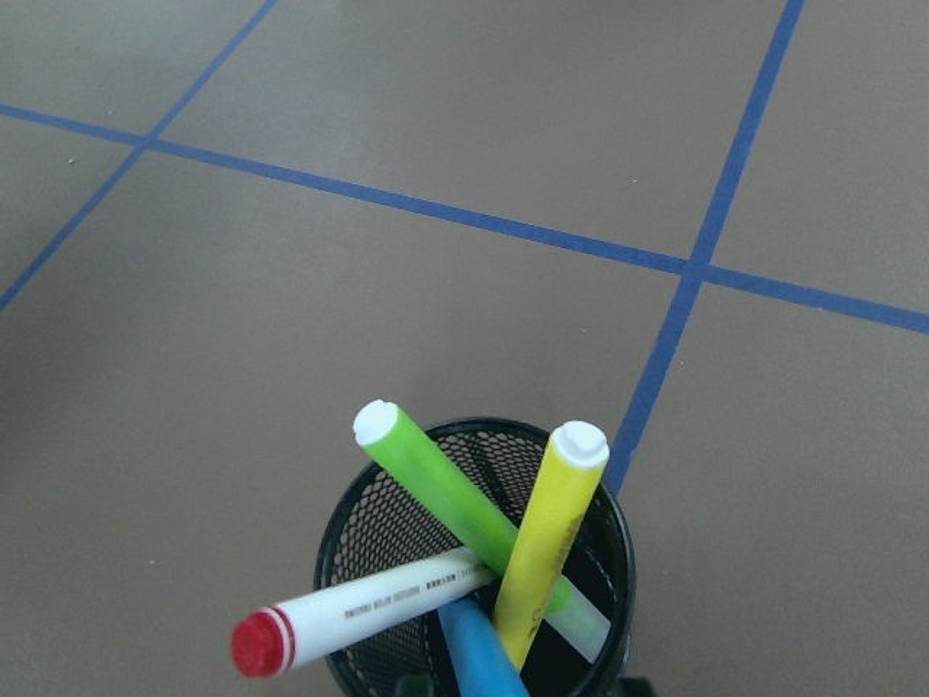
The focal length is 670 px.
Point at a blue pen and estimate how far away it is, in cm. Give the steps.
Position in the image: (481, 657)
Endpoints: (454, 668), (500, 644)
Size in the image = √((500 - 454)² + (668 - 644)²) = 52 px
True size ≈ 1.4 cm
Distance = focal length × true size / size in the image = 670 × 1.4 / 52 = 18.0 cm
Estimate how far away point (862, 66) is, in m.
0.37
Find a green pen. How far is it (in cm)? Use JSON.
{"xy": [450, 487], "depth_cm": 18.2}
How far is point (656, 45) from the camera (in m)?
0.42
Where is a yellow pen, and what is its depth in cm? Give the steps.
Position in the image: (545, 545)
Endpoints: (519, 535), (568, 552)
Size in the image = √((568 - 519)² + (552 - 535)²) = 52 px
True size ≈ 1.3 cm
Distance = focal length × true size / size in the image = 670 × 1.3 / 52 = 16.8 cm
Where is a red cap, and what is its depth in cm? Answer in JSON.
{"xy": [260, 643], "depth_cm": 14.5}
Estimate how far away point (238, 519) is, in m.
0.32
